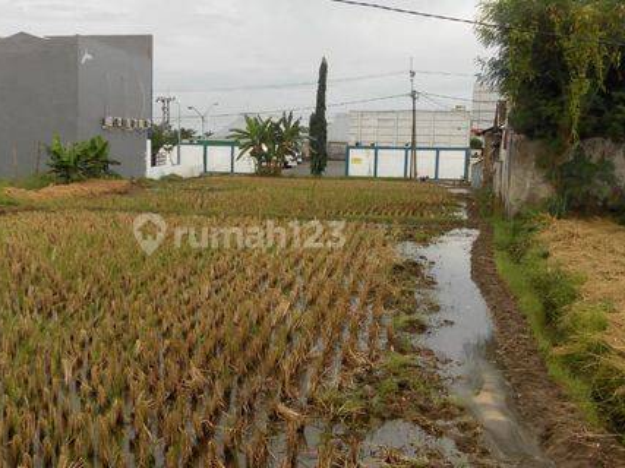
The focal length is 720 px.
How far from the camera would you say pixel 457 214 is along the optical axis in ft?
60.0

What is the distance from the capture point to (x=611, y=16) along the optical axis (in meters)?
13.4

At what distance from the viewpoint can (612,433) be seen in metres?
4.71

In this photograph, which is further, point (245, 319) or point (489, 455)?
point (245, 319)

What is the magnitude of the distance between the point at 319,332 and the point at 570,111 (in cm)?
908

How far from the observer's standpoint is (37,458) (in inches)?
146

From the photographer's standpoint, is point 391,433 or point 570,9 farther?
point 570,9

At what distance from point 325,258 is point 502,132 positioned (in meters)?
13.2

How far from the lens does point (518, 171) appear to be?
15.5 metres

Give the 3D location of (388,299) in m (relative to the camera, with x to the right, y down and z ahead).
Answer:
(0.84, 0.73, 8.26)

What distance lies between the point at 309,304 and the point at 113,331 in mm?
2320

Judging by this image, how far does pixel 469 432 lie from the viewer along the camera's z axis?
15.2 ft

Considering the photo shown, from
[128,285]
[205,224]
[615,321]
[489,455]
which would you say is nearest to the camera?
[489,455]

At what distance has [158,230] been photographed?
1238 centimetres

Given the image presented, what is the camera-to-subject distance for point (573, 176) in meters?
14.7

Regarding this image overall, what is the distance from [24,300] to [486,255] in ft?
24.1

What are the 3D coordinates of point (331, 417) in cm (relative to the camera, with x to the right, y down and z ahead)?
(12, 117, 463)

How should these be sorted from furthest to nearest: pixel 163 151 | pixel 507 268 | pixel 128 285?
pixel 163 151 → pixel 507 268 → pixel 128 285

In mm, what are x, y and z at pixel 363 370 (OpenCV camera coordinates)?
(388, 1056, 5644)

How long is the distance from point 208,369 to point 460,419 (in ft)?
5.88

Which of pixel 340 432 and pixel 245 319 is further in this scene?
pixel 245 319

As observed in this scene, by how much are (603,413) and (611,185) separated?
10.9 meters

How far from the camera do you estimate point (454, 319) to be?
7666 mm
